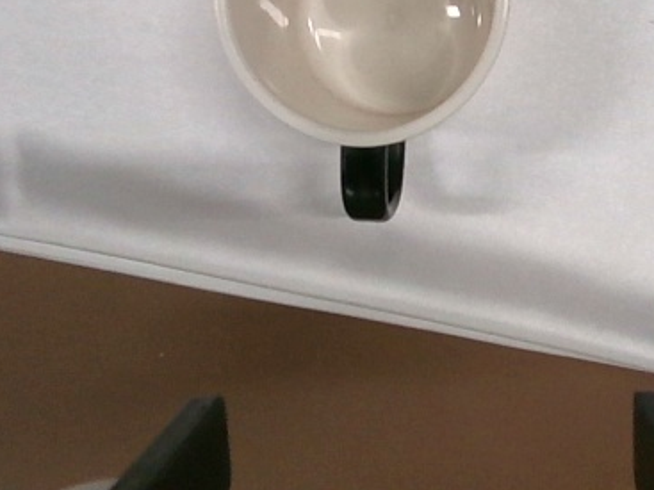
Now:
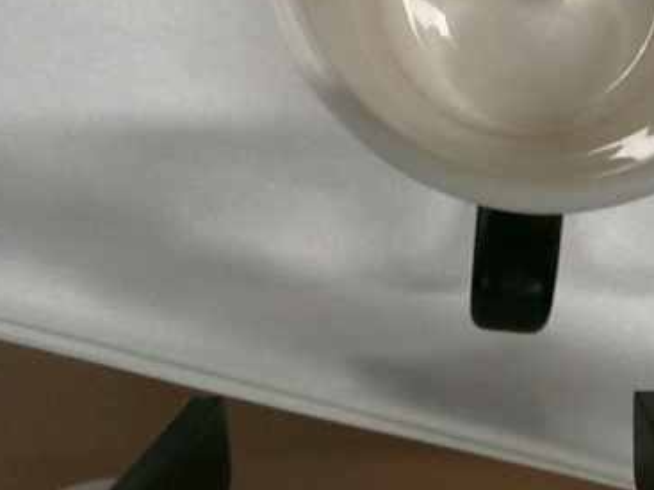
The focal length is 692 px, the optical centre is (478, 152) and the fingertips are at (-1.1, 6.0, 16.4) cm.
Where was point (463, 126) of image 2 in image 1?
[356, 110]
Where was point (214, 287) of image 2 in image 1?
[202, 220]
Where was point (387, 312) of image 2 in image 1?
[313, 231]
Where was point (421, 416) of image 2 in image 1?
[338, 295]
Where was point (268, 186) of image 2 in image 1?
[233, 154]
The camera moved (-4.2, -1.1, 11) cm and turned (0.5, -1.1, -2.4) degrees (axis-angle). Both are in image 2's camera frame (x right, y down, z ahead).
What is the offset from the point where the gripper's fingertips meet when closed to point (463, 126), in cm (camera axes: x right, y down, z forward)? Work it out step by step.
In image 1: (356, 110)
Lens distortion: small
With the camera's turn undone = (356, 110) rotated by (-0.5, 1.1, 2.4) degrees = (371, 111)
Disparity in x = 371 − 463 = -92 px
Pixels from centre = 371 − 478 = -107 px
Depth = (focal length × move right − pixels from centre × move ahead) ÷ disparity = (692 × (-4.2) − (-107) × 11) ÷ (-92) = (-2906.4 − (-1177)) ÷ (-92) = -1729.4 ÷ (-92) = 18.8 cm
Right of the camera = (x − centre x) × depth ÷ focal length = (463 − 478) × 18.8 ÷ 692 = -0.4 cm
Down from the camera = (y − centre y) × depth ÷ focal length = (126 − 152) × 18.8 ÷ 692 = -0.7 cm
From the fingertips = (right, down, depth) − fingertips = (-0.4, -0.7, 18.8) − (-1.1, 6.0, 16.4) = (0.7, -6.7, 2.4) cm
Would the fingertips close on that exact spot? no
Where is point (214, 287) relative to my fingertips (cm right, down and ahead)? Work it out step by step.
In image 1: (202, 220)
Lens distortion: small
With the camera's turn undone = (202, 220) rotated by (-0.5, 1.1, 2.4) degrees = (214, 214)
Disparity in y = 214 − 287 = -73 px
Pixels from centre = 214 − 152 = 62 px
Depth = (focal length × move down − pixels from centre × move ahead) ÷ disparity = (692 × (-1.1) − 62 × 11) ÷ (-73) = (-761.2 − 682) ÷ (-73) = -1443.2 ÷ (-73) = 19.8 cm
Right of the camera = (x − centre x) × depth ÷ focal length = (214 − 478) × 19.8 ÷ 692 = -7.6 cm
Down from the camera = (y − centre y) × depth ÷ focal length = (287 − 152) × 19.8 ÷ 692 = 3.9 cm
From the fingertips = (right, down, depth) − fingertips = (-7.6, 3.9, 19.8) − (-1.1, 6.0, 16.4) = (-6.5, -2.1, 3.4) cm
Would the fingertips close on that exact spot? no
